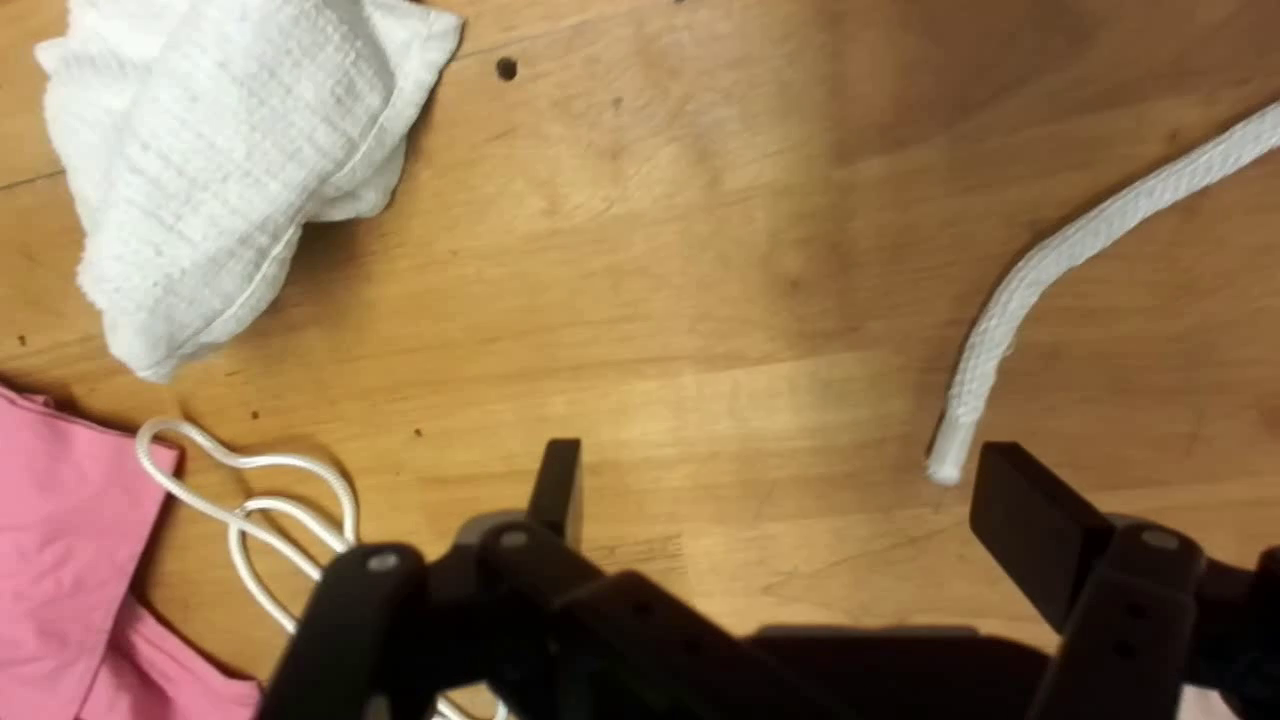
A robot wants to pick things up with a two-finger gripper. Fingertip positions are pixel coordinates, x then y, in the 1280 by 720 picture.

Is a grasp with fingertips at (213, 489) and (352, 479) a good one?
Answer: Yes

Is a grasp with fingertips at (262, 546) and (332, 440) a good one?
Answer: Yes

